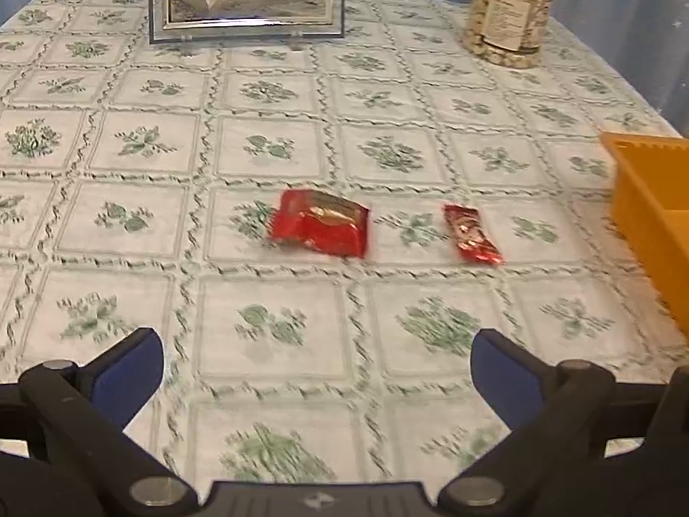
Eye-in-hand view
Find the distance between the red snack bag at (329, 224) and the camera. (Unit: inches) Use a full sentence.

Looking through the camera, the red snack bag at (329, 224) is about 13.6 inches away.

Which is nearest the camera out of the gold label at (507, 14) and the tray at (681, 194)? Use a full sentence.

Out of the gold label at (507, 14) and the tray at (681, 194), closest to the camera is the tray.

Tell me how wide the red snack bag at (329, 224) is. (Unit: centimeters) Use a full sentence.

The red snack bag at (329, 224) is approximately 3.7 centimeters in width.

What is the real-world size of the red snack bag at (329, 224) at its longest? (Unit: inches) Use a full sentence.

In the real world, the longest dimension of the red snack bag at (329, 224) is about 2.4 inches.

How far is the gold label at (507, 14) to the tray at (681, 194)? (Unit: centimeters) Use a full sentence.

Between the gold label at (507, 14) and the tray at (681, 194), the distance is 29.5 centimeters.

